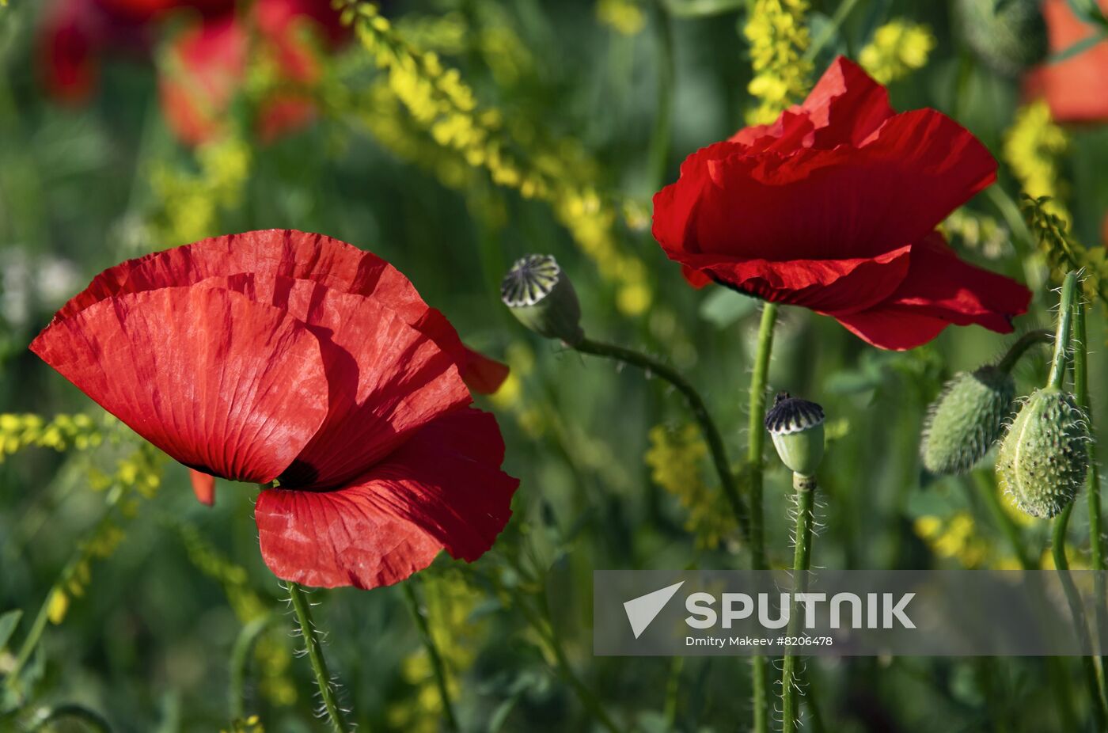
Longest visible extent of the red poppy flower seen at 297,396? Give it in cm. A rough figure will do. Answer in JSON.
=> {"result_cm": 7}
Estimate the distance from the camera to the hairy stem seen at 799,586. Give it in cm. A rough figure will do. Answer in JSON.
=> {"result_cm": 27}
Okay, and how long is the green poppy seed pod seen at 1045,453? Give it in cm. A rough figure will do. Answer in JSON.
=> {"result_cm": 2}
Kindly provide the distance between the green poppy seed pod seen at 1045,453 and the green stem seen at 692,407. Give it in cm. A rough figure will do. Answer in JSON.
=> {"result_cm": 6}
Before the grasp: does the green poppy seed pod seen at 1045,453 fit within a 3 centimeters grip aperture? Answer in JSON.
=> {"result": true}
